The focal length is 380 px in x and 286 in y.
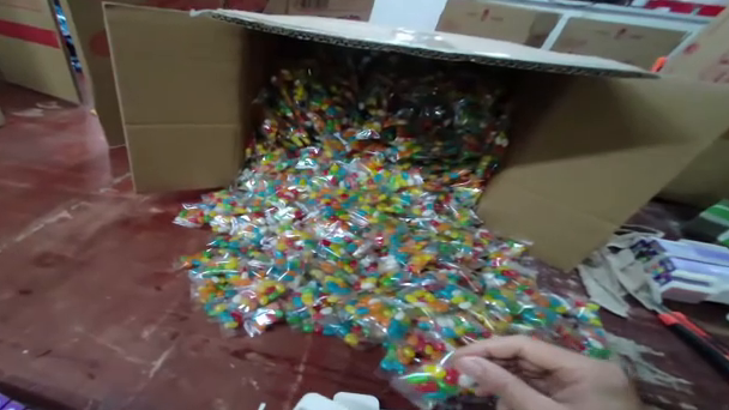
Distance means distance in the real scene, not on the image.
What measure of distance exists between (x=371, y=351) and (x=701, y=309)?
55.2 centimetres

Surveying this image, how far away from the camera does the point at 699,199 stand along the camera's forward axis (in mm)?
931

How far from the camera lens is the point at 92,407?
291 millimetres

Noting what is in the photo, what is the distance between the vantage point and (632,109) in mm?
486

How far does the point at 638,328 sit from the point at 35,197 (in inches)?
37.42

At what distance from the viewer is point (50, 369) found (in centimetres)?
30.7

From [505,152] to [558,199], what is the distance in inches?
4.77

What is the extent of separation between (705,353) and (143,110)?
2.742 ft

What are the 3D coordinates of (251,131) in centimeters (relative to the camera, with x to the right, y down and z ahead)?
(-18.8, -15.8, 61.0)

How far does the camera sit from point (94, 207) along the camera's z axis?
549 millimetres

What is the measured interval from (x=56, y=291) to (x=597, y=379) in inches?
20.87

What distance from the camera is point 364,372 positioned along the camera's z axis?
1.315 ft

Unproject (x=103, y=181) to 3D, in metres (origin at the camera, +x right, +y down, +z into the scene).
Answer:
(-0.473, -0.059, 0.613)

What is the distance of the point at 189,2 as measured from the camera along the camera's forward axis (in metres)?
0.689

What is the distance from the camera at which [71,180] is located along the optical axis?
0.599m

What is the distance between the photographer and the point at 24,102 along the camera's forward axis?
851 millimetres

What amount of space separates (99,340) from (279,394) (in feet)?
0.690

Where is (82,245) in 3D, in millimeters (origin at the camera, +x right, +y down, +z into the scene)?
(-402, 76, 467)
